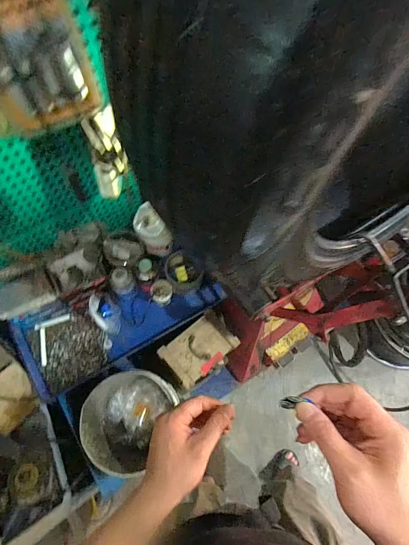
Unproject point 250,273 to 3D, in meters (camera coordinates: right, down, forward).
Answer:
(0.091, 0.006, 0.623)

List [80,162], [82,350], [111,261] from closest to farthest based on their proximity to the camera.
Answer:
1. [80,162]
2. [82,350]
3. [111,261]

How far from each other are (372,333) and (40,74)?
1.504 metres

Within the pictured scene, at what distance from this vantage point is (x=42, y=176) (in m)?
0.635

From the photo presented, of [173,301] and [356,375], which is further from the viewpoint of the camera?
[356,375]

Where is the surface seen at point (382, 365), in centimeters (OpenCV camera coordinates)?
(81.6, 43.8, 139.8)

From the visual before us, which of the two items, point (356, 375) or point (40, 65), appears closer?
point (40, 65)

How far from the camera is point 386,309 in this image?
0.642 meters

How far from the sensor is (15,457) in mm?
834

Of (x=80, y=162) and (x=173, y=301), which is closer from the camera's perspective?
(x=80, y=162)

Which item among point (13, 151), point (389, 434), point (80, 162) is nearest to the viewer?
point (389, 434)

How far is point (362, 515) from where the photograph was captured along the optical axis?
234 millimetres

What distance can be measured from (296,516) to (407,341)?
3.154ft

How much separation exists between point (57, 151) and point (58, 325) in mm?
445

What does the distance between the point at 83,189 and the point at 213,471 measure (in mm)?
1184

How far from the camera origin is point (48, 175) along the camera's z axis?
2.109ft

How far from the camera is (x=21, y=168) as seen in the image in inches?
23.33

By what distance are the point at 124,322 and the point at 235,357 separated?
537mm

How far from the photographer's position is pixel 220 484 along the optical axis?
3.950ft

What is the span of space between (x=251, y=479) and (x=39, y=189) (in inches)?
50.38

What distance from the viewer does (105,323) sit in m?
0.813

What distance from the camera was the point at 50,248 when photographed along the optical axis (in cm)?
78.5

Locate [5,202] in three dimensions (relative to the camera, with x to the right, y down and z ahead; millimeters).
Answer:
(-395, -134, 628)
